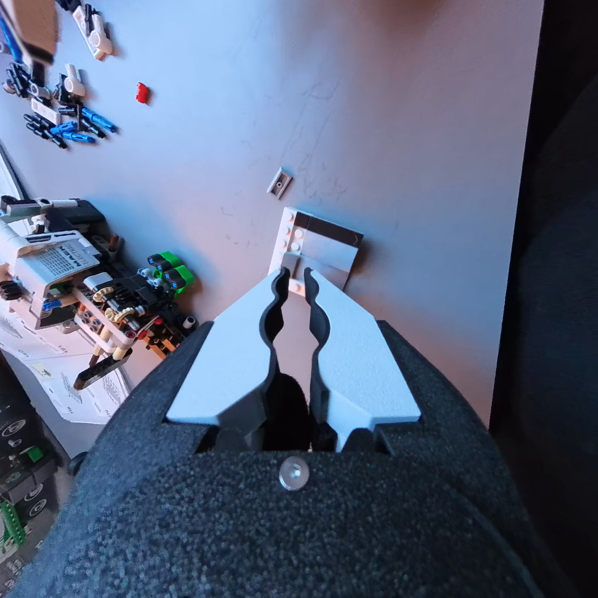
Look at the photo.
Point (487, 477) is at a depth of 2.1 inches.
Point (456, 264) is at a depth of 5.5 inches.
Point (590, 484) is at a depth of 4.6 inches.
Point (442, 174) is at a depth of 5.0 inches.
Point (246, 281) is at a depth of 7.4 inches.
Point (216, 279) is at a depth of 7.7 inches.
